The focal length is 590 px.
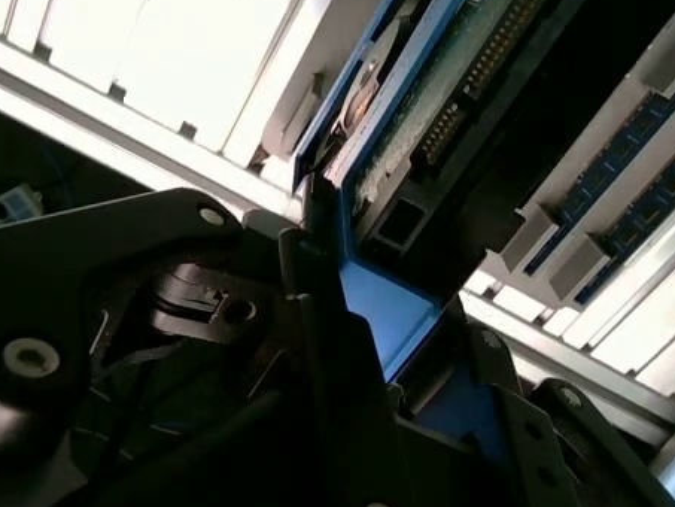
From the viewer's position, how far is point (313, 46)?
29.2cm

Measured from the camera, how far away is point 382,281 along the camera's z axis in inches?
4.96

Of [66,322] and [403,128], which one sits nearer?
[66,322]

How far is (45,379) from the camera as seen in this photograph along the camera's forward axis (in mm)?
65

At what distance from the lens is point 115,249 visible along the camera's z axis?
8.9 cm

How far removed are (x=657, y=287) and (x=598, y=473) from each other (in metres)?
0.296

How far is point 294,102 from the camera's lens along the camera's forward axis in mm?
303

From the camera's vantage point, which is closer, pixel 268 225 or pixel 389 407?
pixel 389 407

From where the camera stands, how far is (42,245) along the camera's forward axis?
83 millimetres

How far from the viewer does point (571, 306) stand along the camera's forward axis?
1.079 feet

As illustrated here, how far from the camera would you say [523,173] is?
0.120 m

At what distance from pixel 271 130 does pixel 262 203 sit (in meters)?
0.044

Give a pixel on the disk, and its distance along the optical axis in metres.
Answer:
[476, 64], 0.117 metres

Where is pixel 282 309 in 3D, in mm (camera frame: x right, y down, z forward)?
(-10, 10, 101)

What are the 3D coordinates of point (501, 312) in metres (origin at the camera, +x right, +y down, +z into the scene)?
(0.102, 0.037, 0.367)

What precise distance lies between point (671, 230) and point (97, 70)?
1.072 feet

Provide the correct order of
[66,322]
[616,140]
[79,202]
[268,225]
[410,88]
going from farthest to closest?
[79,202], [616,140], [410,88], [268,225], [66,322]
